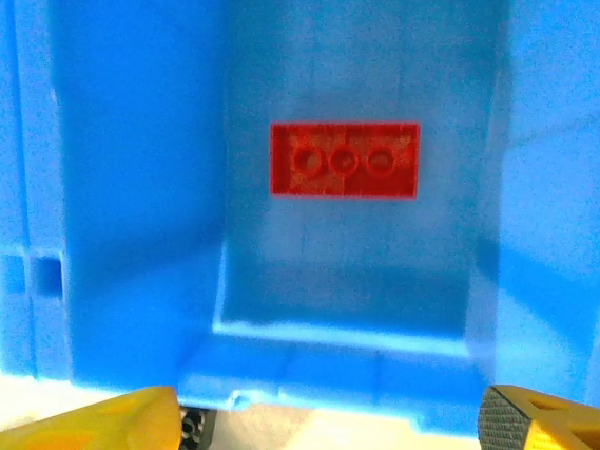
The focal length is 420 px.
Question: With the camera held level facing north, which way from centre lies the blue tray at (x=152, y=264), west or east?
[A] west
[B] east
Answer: [A]

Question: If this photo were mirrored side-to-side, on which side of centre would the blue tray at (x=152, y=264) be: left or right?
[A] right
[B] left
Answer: [A]

